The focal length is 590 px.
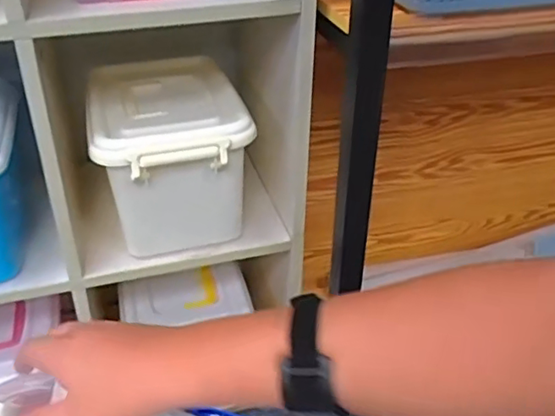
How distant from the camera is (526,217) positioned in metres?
1.215

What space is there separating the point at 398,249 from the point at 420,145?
0.226 metres

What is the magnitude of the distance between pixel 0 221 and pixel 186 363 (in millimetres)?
430

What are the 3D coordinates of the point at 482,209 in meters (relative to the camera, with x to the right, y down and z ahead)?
(0.402, 0.001, 1.161)

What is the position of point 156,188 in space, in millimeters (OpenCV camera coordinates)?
(-149, -25, 717)

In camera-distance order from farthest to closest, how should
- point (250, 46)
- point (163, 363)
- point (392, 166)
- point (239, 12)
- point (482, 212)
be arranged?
1. point (482, 212)
2. point (392, 166)
3. point (250, 46)
4. point (239, 12)
5. point (163, 363)

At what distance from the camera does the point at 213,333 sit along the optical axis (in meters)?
0.424

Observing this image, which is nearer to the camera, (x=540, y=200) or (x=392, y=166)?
(x=392, y=166)

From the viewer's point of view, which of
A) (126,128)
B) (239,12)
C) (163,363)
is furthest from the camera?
(126,128)

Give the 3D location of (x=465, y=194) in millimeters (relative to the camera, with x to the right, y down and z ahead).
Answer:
(360, -28, 1132)

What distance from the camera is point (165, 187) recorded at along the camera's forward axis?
72.1 centimetres

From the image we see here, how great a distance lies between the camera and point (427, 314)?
0.370 meters

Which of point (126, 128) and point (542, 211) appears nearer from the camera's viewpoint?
point (126, 128)

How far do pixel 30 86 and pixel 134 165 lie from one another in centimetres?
13.8

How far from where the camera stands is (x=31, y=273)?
0.765 m

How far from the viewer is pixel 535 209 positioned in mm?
1205

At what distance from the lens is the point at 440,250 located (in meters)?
1.175

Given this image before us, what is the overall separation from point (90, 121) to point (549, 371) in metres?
0.576

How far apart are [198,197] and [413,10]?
1.110 feet

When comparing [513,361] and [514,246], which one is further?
[514,246]

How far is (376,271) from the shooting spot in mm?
1095

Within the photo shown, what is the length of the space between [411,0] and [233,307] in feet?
1.723

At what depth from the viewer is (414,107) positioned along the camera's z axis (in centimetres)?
97.5
